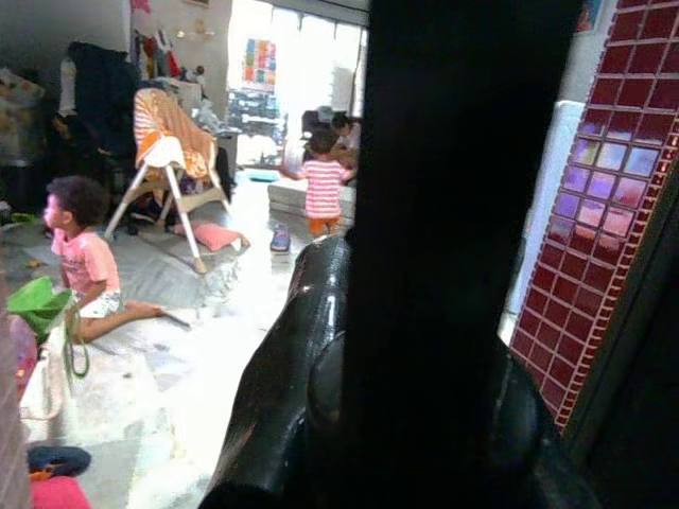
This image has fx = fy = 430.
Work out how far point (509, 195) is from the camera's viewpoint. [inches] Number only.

2.2

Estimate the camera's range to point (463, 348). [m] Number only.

0.060

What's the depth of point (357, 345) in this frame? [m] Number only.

0.062

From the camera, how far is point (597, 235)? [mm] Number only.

761

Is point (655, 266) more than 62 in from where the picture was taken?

no

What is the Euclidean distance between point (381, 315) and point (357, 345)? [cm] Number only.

0.6

